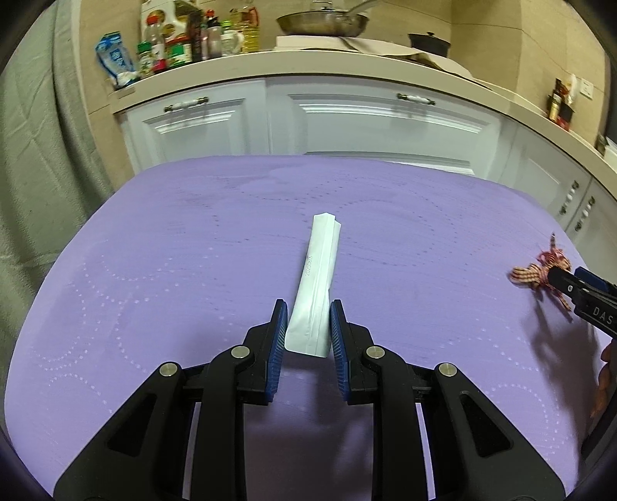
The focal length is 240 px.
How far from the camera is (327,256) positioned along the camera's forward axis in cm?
14.0

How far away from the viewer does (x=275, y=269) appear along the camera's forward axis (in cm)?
18.7

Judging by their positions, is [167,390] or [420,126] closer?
[167,390]

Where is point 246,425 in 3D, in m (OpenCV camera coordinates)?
(-0.036, 0.100, 0.104)

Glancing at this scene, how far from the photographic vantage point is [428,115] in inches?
21.80

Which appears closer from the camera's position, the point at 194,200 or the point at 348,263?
the point at 348,263

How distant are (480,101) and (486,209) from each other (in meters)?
0.557

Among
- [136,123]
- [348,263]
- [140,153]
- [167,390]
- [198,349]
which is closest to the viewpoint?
[167,390]

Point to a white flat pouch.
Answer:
[317, 278]

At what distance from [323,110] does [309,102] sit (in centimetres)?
4.4

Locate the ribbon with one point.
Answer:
[536, 269]

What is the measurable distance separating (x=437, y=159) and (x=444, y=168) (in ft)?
0.167

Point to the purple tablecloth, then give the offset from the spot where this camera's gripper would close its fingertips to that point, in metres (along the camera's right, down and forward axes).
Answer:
(154, 251), offset (-0.154, -0.033, 0.069)

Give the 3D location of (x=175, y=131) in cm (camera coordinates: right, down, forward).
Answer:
(-35.3, -30.8, 49.5)

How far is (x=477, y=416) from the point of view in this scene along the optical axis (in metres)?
0.044

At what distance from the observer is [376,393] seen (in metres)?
0.062

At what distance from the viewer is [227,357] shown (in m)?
0.074

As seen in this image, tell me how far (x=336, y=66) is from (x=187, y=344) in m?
0.599

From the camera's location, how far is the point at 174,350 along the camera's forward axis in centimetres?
13.3

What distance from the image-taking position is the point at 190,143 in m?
0.525
